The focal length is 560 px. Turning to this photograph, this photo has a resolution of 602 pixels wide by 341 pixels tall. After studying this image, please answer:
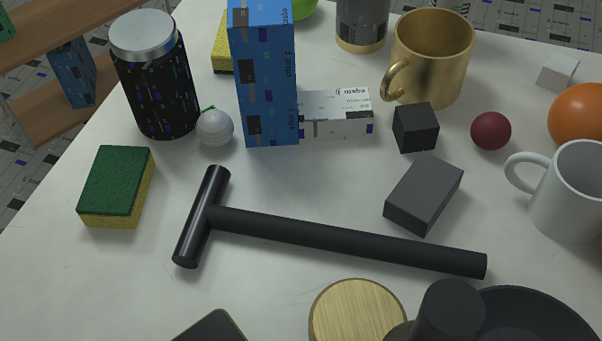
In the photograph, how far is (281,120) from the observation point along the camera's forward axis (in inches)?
23.62

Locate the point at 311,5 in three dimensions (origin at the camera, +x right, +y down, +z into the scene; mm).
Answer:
(14, -218, 735)

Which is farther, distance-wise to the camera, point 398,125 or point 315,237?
point 398,125

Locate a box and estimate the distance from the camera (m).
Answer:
(263, 51), 0.521 m

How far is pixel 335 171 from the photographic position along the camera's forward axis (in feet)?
2.009

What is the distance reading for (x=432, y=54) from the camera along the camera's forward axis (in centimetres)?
69.9

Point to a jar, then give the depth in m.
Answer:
[154, 73], 0.554 m

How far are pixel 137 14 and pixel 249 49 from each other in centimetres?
13.8

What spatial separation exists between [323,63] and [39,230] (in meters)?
0.388

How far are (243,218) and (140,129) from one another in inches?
7.15

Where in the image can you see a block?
[422, 193]

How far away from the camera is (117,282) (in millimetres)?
539

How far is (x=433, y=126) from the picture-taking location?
597 mm

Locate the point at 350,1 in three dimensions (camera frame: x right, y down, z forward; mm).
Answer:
(59, -202, 663)

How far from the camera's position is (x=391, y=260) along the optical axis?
20.89 inches

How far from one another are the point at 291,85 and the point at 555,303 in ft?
1.033

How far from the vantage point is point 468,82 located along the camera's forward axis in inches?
27.10

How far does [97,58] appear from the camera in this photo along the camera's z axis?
1.798 meters
